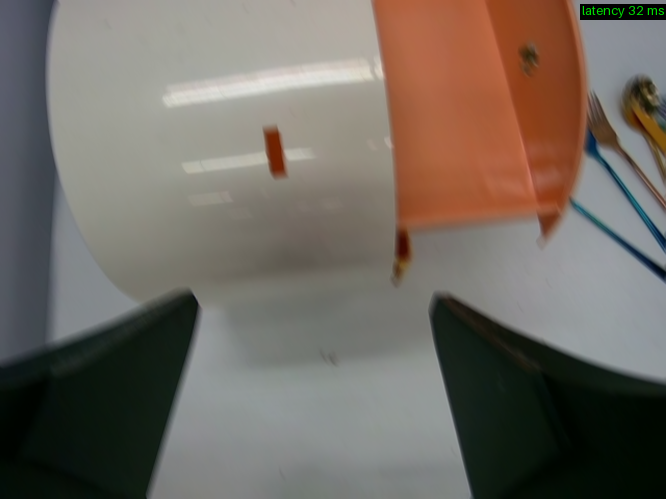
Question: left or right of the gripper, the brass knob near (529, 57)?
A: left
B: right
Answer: B

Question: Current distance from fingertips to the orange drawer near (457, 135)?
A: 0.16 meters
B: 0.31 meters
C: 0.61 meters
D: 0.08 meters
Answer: A

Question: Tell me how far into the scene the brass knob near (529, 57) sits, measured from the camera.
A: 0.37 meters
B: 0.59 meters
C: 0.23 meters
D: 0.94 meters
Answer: C

